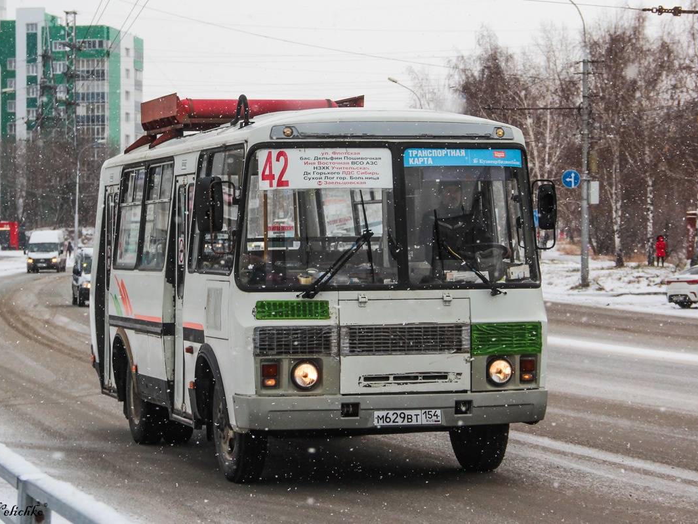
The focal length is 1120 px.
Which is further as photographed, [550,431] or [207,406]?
[550,431]

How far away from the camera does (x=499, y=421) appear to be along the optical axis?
7.36m

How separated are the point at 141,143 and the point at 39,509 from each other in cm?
770

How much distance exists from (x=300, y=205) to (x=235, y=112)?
2358mm

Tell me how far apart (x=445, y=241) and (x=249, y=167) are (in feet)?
4.57

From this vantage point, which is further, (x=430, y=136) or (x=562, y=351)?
(x=562, y=351)

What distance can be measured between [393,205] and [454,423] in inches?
58.5

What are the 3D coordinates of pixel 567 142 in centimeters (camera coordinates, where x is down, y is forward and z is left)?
(-656, 6100, -1195)

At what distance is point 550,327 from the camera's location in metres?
23.6

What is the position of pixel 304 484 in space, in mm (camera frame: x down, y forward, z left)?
(1521, 7635, 302)

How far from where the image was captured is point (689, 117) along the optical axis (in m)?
44.3

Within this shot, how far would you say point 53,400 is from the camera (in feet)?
43.1

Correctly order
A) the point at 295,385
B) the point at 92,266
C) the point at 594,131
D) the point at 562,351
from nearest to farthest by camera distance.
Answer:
the point at 295,385 → the point at 92,266 → the point at 562,351 → the point at 594,131

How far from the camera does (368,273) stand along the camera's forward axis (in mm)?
7307

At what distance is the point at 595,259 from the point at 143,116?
59.1 metres

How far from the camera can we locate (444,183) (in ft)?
24.8

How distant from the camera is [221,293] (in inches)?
298

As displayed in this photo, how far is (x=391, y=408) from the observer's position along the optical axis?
7.24 metres

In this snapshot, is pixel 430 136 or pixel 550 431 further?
pixel 550 431

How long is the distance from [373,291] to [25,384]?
8934mm

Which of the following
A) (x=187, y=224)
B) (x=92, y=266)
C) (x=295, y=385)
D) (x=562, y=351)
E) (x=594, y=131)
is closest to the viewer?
(x=295, y=385)

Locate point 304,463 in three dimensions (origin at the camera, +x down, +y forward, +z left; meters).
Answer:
(1.56, 8.69, 0.35)

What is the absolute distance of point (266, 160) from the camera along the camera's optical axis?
7.41 meters
